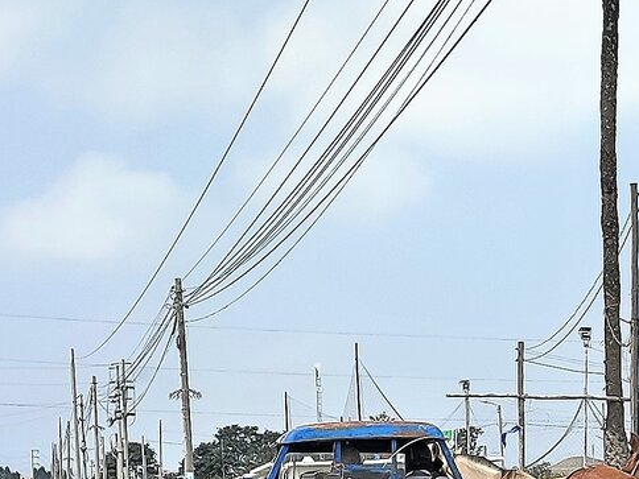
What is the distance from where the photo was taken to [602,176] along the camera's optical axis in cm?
2034

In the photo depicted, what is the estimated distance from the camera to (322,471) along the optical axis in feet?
53.1

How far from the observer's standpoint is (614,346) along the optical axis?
20.2 meters

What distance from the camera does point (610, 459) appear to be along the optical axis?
19.6 metres

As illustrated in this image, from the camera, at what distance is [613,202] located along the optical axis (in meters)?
20.2

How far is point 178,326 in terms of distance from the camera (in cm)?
5905

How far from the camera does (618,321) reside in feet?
64.9

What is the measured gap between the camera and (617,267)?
65.8ft

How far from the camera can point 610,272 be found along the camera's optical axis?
65.6ft

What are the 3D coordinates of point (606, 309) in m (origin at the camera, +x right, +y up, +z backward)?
(3.68, -0.90, -19.95)
